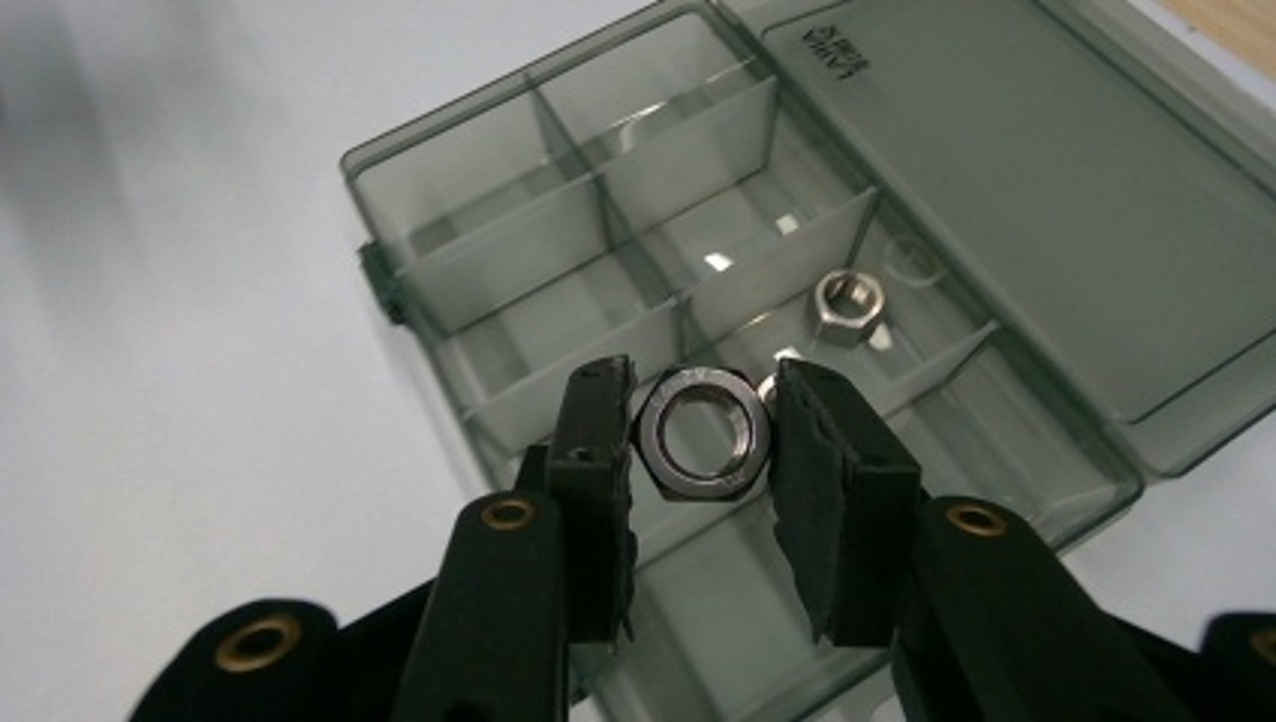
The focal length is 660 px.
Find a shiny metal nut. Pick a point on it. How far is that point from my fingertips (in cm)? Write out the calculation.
Where the fingertips would meet: pixel (688, 399), depth ≈ 11.2 cm
Shiny metal nut: pixel (847, 290), depth ≈ 20.7 cm
Forward = object depth - fingertip depth = 20.7 - 11.2 = 9.5 cm
Right of the fingertips ≈ 5.8 cm
Down from the fingertips ≈ -2.9 cm
Distance = √(forward² + right² + down²) = √(9.5² + 5.8² + (-2.9)²) = 11.5 cm
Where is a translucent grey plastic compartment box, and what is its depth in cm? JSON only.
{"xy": [756, 142], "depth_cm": 21.9}
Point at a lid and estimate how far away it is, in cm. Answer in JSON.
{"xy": [1087, 194], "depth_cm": 21.6}
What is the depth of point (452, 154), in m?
0.215
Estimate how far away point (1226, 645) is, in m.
0.055
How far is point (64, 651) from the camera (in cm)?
19.8
